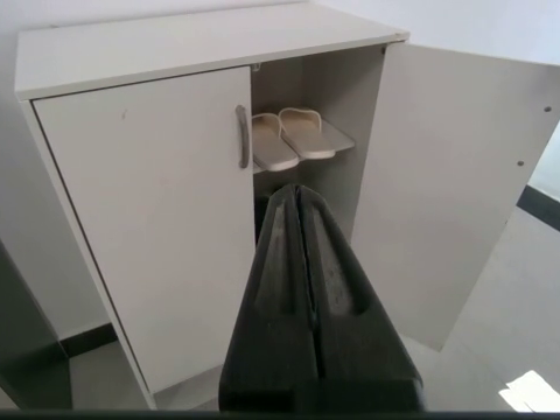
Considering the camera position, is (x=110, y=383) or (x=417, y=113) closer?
(x=417, y=113)

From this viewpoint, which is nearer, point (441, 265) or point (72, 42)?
point (72, 42)

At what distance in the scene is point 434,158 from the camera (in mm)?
599

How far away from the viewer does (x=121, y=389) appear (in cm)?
90.5

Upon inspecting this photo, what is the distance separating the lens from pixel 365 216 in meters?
0.726

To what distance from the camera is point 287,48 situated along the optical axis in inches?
18.24

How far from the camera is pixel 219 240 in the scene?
23.32 inches

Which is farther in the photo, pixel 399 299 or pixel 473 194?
pixel 399 299

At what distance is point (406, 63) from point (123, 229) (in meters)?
0.444

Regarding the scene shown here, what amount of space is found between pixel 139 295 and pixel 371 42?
48.2 centimetres

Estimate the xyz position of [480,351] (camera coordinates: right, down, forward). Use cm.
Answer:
(54.4, 38.7, 106.9)

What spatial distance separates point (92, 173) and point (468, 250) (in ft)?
1.899

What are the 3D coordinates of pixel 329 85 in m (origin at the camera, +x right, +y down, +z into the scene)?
(0.091, -0.231, 0.731)

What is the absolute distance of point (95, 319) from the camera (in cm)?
93.0

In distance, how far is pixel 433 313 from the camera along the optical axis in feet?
2.525

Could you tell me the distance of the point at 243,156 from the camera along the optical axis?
51.5 cm

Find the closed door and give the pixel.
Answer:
(151, 210)

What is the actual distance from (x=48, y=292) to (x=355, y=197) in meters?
0.685
